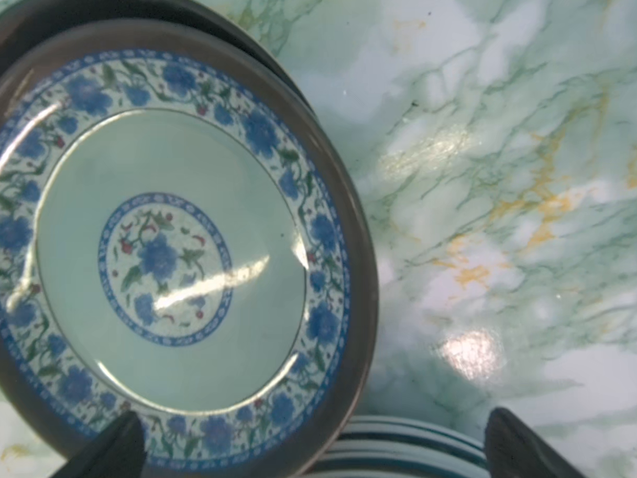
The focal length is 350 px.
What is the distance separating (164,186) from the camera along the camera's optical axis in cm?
12.0

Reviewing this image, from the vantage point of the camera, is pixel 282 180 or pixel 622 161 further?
pixel 622 161

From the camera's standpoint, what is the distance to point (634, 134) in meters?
0.129

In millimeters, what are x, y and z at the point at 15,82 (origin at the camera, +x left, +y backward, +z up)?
(94, -106, 46)

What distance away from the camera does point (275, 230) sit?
0.383 feet

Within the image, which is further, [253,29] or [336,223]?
[253,29]

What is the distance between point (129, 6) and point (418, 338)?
15.3cm

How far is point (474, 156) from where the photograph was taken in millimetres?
135

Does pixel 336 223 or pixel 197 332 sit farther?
pixel 197 332

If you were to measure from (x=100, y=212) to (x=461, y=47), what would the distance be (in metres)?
0.142

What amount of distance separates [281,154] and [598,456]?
7.41 inches

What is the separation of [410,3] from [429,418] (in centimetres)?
16.3

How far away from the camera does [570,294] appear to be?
0.146 meters

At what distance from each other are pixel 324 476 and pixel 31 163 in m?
0.148

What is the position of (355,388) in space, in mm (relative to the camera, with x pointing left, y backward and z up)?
(-12, -110, -43)

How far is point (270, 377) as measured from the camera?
12.8cm

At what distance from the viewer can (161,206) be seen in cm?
12.2

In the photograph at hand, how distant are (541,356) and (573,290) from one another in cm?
3.0

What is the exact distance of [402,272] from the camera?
0.150m

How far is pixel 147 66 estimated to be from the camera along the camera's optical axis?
103 mm

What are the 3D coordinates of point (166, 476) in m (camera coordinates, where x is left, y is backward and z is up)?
(0.057, -0.132, -0.083)
